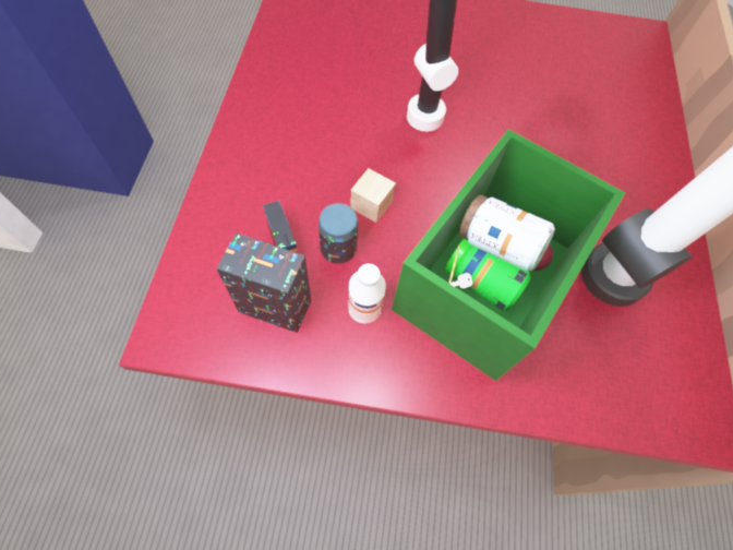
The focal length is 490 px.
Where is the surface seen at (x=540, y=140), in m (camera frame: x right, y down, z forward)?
(0.353, -0.273, 0.984)

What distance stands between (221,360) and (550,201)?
59.3 cm

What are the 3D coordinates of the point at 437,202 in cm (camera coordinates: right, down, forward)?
(13.3, -13.5, 90.5)

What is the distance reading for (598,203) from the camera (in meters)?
0.753

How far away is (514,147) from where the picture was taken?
0.773 m

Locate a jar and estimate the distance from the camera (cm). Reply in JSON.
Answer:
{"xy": [489, 275], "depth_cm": 76.1}

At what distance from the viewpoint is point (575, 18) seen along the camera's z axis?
45.63 inches

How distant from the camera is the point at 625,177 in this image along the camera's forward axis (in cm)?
95.3

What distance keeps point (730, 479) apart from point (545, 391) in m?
0.315

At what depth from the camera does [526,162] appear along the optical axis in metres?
0.779

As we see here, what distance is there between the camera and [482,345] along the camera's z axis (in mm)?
693

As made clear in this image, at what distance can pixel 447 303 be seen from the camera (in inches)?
26.09

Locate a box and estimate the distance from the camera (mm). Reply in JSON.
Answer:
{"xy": [279, 226], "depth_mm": 778}

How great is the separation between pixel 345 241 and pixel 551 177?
1.127 feet

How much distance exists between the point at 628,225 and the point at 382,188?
0.394 m

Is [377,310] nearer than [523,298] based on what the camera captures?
Yes

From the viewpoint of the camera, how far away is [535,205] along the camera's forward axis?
841 millimetres

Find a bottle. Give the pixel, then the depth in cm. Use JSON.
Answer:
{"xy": [367, 294], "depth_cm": 70.4}

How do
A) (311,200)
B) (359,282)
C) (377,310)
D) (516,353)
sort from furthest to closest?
(311,200)
(377,310)
(359,282)
(516,353)

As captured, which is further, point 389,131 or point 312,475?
point 312,475
